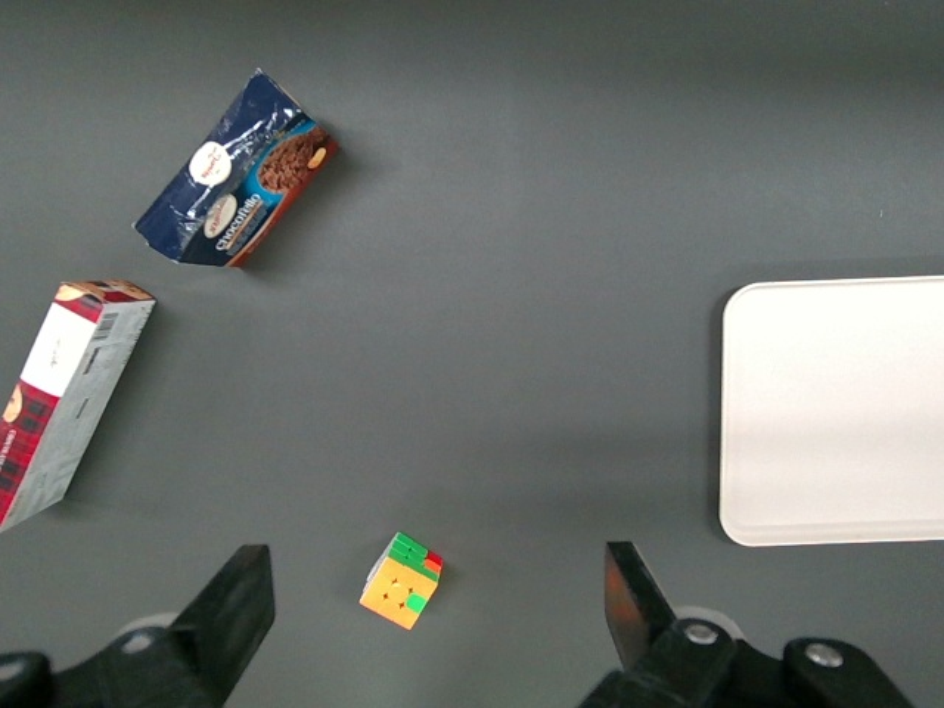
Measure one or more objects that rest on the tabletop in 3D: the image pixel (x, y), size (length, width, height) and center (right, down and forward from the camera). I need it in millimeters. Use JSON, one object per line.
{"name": "blue cookie package", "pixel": [264, 151], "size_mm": [152, 49, 122], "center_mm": [-188, -144, 488]}
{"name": "colorful puzzle cube", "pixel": [406, 575], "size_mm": [65, 59, 60], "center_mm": [-68, 215, 562]}

